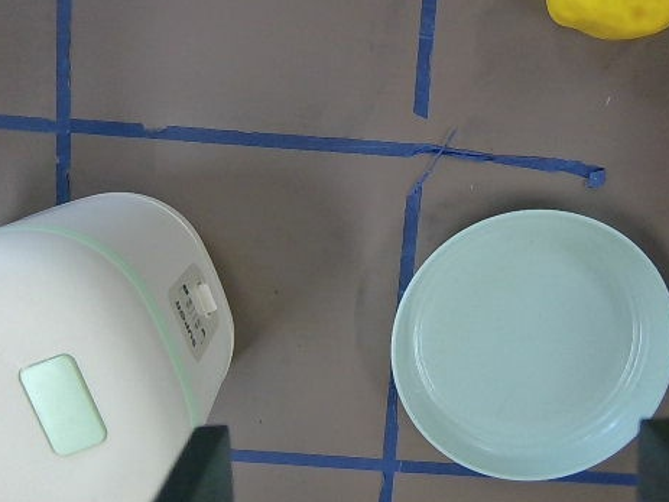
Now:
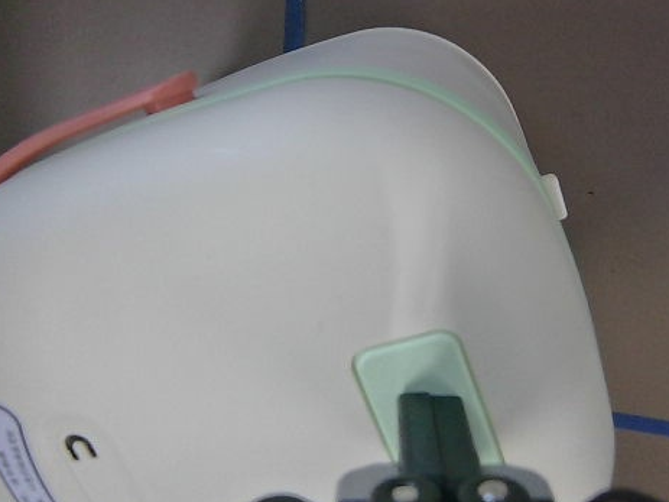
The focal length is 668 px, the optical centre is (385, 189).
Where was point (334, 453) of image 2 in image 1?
[14, 440]
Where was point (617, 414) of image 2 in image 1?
[322, 457]
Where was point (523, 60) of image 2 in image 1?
[218, 207]
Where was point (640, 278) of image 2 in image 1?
[319, 350]
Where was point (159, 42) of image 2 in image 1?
out of view
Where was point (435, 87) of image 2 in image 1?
[71, 234]
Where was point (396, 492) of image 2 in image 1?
on the gripper
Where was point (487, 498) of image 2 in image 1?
on the gripper
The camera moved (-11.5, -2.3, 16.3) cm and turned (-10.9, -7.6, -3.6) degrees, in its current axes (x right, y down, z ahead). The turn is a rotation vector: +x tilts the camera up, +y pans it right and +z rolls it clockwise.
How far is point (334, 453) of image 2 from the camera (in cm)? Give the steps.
Match in image 1: (14, 440)
Lens distortion: small
With the camera's turn undone = (14, 440) rotated by (10.9, 7.6, 3.6) degrees = (127, 274)
Disparity in x = 127 - 334 = -207 px
Pixels from centre = 127 - 385 = -258 px
Depth = (focal length * move right - pixels from centre * move ahead) / disparity = (668 * (-11.5) - (-258) * 16.3) / (-207) = (-7682 - (-4205.4)) / (-207) = -3476.6 / (-207) = 16.8 cm
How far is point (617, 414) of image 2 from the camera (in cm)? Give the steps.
Match in image 1: (322, 457)
Lens distortion: small
With the camera's turn undone = (322, 457) rotated by (10.9, 7.6, 3.6) degrees = (400, 316)
Disparity in x = 400 - 617 = -217 px
Pixels from centre = 400 - 385 = 15 px
Depth = (focal length * move right - pixels from centre * move ahead) / disparity = (668 * (-11.5) - 15 * 16.3) / (-217) = (-7682 - 244.5) / (-217) = -7926.5 / (-217) = 36.5 cm
